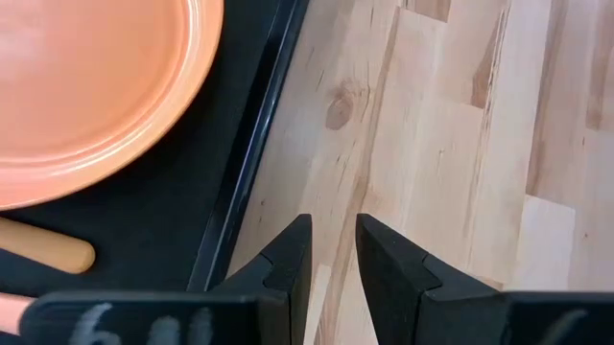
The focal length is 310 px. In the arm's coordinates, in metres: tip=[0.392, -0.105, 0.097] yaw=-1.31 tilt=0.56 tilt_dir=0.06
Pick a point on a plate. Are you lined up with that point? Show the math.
Plate: at (107, 60)
Going straight down, the gripper lands at: (307, 234)
Gap right in the picture ≈ -0.135 m
Gap up in the picture ≈ 0.115 m
Picture right, in the arm's axes = (cos(yaw), sin(yaw)) = (cos(-1.31), sin(-1.31)) = (0.258, -0.966)
Picture up, in the arm's axes = (-sin(yaw), cos(yaw)) = (0.966, 0.258)
Move = gap right · picture right + gap up · picture up = -0.135 · (0.258, -0.966) + 0.115 · (0.966, 0.258) = (0.076, 0.160) m
Goal = tip + move = (0.392, -0.105) + (0.076, 0.160) = (0.468, 0.055) m
Length of the move = √(0.076² + 0.160²) = 0.177 m
Lined up (within 0.02 m)? 0.177 ≥ 0.02, so no
